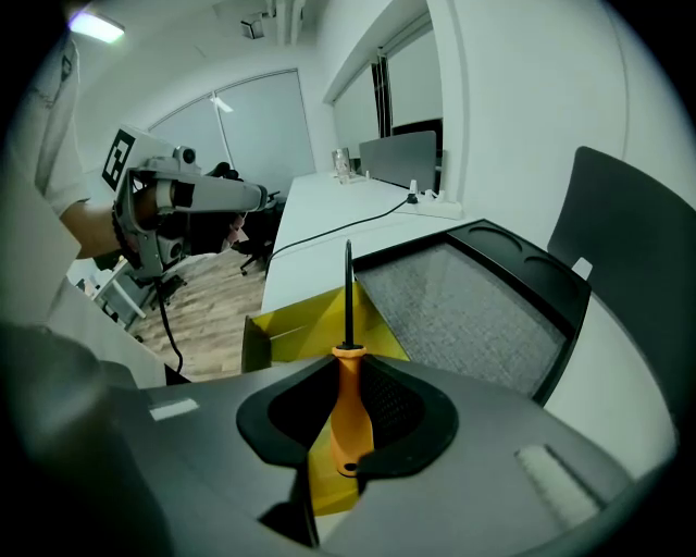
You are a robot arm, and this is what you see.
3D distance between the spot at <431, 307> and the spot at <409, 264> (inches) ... 2.6
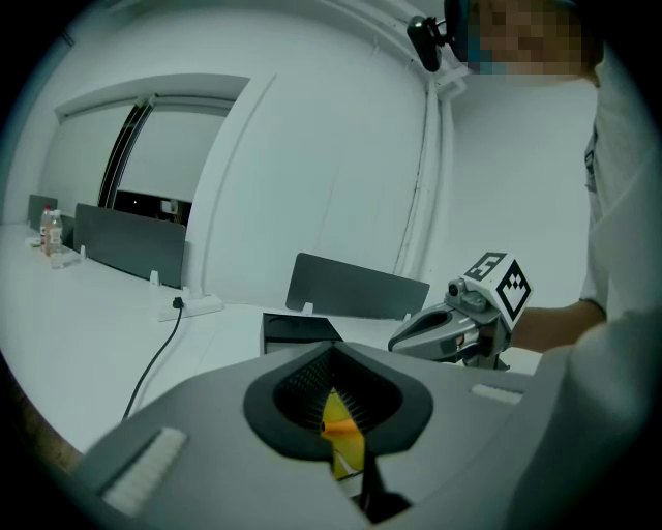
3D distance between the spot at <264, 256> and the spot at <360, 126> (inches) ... 33.3
